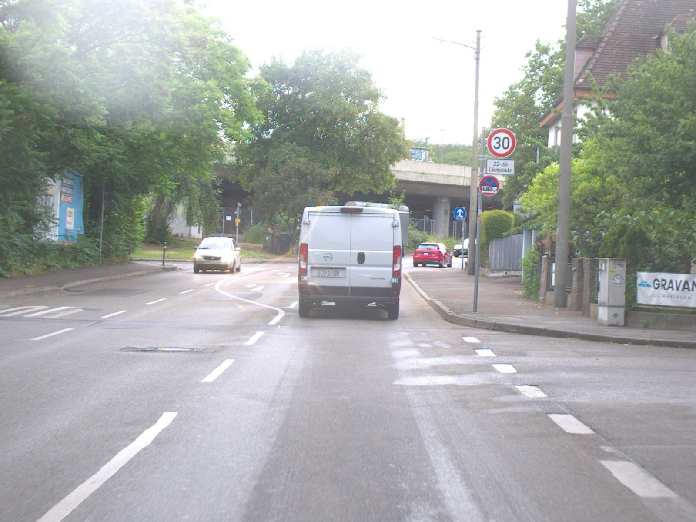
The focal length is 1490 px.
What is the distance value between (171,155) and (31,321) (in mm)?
26089

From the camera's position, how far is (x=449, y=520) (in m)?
8.41

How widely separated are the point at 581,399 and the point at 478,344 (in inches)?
349

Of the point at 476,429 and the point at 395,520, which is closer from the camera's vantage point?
the point at 395,520

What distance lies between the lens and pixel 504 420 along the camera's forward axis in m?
13.5

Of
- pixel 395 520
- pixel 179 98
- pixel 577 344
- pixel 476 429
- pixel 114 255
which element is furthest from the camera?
pixel 114 255

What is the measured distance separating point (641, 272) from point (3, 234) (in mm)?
19118

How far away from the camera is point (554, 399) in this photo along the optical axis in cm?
1562

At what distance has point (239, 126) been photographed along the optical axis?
52.4 m

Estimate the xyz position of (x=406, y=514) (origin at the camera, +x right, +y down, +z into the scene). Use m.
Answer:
(0.34, 1.45, 8.56)

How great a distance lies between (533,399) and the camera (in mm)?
15441

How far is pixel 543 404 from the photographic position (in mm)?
14736

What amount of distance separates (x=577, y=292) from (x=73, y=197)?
72.9 feet

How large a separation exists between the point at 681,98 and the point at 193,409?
1405cm

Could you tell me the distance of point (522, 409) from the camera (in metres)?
14.2

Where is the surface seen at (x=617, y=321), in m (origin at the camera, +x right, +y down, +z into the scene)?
(4.83, 1.07, 26.58)

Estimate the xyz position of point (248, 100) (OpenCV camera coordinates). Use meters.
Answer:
(-3.63, -5.82, 54.61)

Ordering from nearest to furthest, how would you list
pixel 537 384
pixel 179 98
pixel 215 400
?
pixel 215 400 < pixel 537 384 < pixel 179 98

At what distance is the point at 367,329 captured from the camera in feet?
89.5

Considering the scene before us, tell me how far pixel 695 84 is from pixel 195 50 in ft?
69.5

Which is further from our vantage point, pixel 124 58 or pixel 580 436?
pixel 124 58

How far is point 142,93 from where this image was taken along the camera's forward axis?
174ft

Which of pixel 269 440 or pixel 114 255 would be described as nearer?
pixel 269 440
